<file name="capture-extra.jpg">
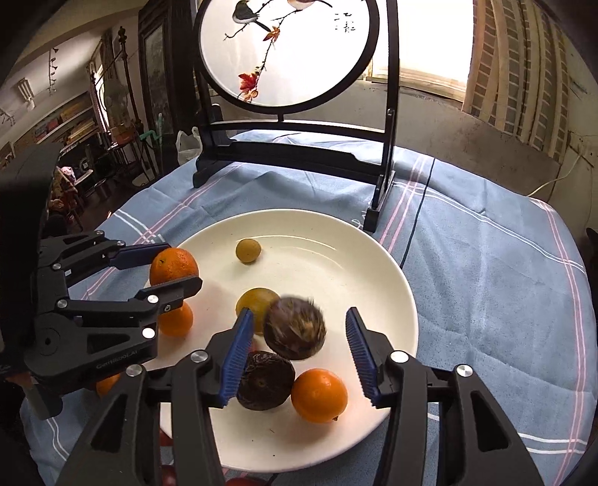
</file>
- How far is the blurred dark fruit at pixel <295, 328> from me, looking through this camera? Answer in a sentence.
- The estimated depth of the blurred dark fruit at pixel <295, 328> from the camera is 13.6 cm.
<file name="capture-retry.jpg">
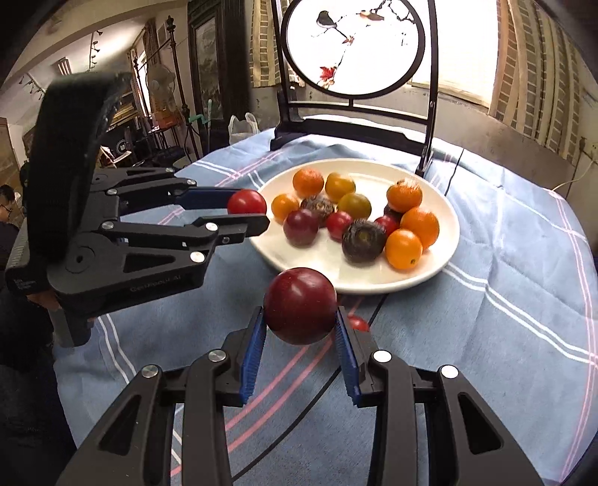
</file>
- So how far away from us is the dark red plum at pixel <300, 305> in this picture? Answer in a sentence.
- The depth of the dark red plum at pixel <300, 305> is 10.4 cm.
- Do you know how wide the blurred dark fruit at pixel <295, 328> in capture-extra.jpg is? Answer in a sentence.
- For the blurred dark fruit at pixel <295, 328> in capture-extra.jpg, the width is 4.1 cm.
